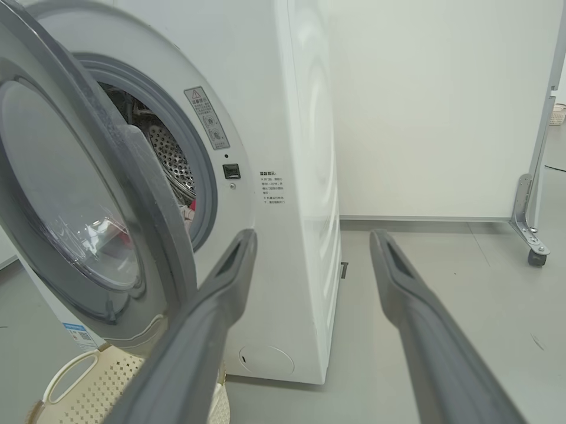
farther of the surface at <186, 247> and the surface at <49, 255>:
the surface at <49, 255>
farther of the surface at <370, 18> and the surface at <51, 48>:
the surface at <370, 18>
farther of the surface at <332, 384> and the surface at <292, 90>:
the surface at <332, 384>
